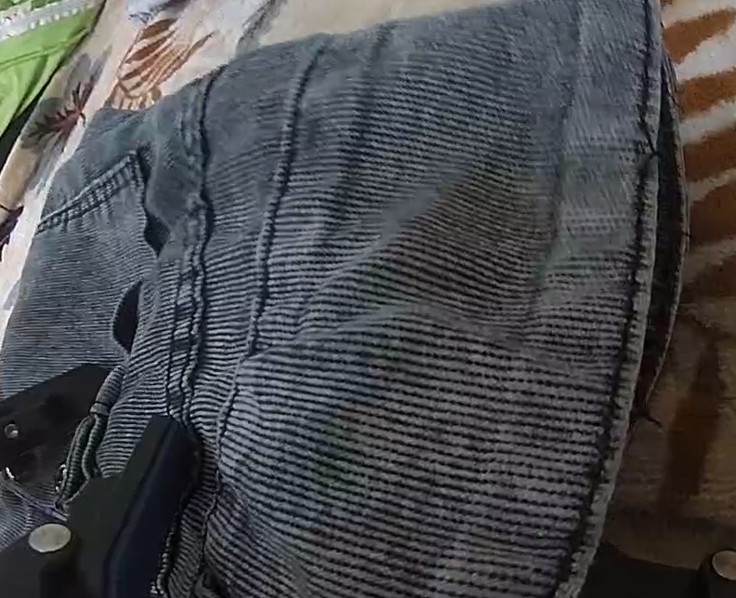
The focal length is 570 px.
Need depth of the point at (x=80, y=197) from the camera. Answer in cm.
18.5 cm
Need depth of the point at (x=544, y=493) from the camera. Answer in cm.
6.5 cm
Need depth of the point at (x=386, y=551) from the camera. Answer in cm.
7.1 cm
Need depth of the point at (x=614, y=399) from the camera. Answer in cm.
6.6 cm
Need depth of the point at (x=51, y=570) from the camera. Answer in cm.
6.1 cm
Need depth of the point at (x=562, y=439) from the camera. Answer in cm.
6.6 cm
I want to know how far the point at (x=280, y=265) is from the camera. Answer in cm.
9.9 cm
